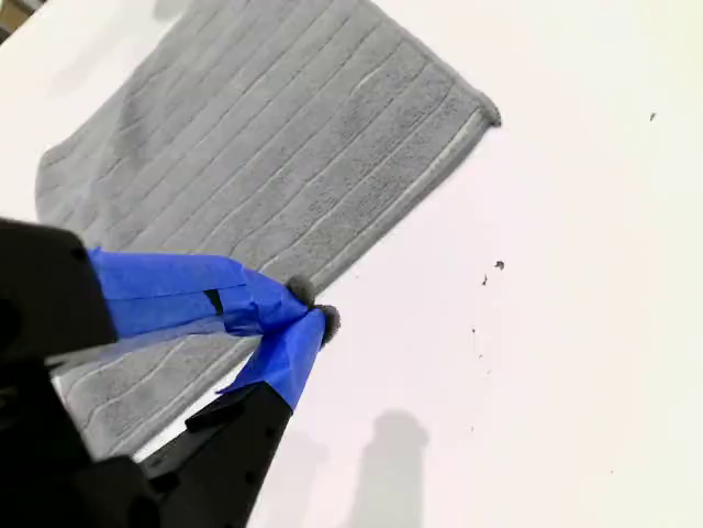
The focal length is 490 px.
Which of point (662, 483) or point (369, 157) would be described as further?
point (369, 157)

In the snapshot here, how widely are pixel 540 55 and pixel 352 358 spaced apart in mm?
158

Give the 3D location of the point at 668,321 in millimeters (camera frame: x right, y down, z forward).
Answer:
(104, 19, 165)

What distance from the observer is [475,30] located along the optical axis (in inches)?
9.58

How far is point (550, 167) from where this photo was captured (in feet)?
0.66

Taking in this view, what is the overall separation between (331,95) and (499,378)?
17.9 cm

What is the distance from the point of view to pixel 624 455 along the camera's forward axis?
161mm

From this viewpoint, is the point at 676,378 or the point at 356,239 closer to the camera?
the point at 676,378

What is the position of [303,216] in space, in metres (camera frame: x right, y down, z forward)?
(-0.027, -0.025, 0.259)

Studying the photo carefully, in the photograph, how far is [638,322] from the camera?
0.557ft

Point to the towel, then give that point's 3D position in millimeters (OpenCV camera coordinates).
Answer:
(276, 155), at (-45, -62, 284)

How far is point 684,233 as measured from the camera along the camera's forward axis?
171mm

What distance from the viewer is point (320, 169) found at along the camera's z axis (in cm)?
26.4

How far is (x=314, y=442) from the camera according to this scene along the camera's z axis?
212 millimetres

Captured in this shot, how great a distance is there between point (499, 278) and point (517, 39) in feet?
0.38

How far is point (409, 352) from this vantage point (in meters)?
0.21

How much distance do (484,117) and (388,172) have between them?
0.166ft
